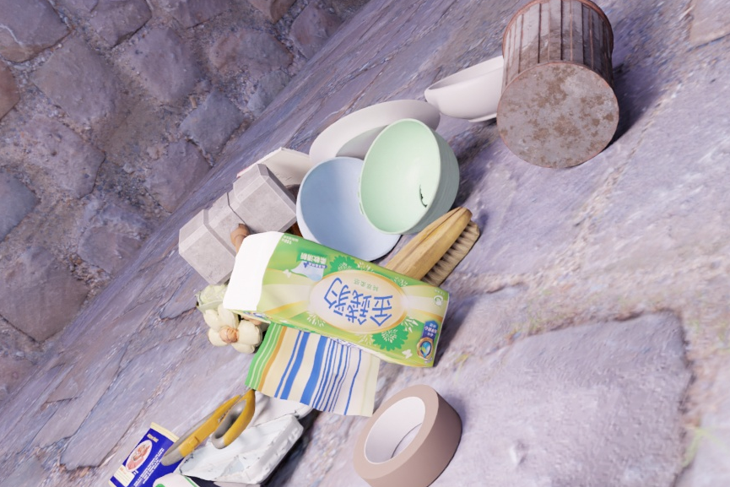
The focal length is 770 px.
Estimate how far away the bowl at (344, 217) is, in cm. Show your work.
Edge pixels: (301, 235), (400, 235)
Actual span ≈ 13.5 cm
Span in the image = 400 − 301 = 99 px
Distance from the camera = focal length × actual span ÷ span in the image = 770 × 13.5 ÷ 99 = 105.0 cm
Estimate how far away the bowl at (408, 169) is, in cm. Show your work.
Edge pixels: (408, 118), (408, 234)
Actual span ≈ 14.9 cm
Span in the image = 234 − 118 = 116 px
Distance from the camera = focal length × actual span ÷ span in the image = 770 × 14.9 ÷ 116 = 98.9 cm
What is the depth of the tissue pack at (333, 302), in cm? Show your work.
Edge pixels: (225, 289), (433, 363)
Actual span ≈ 20.9 cm
Span in the image = √((433 − 225)² + (363 − 289)²) = 221 px
Distance from the camera = focal length × actual span ÷ span in the image = 770 × 20.9 ÷ 221 = 72.8 cm
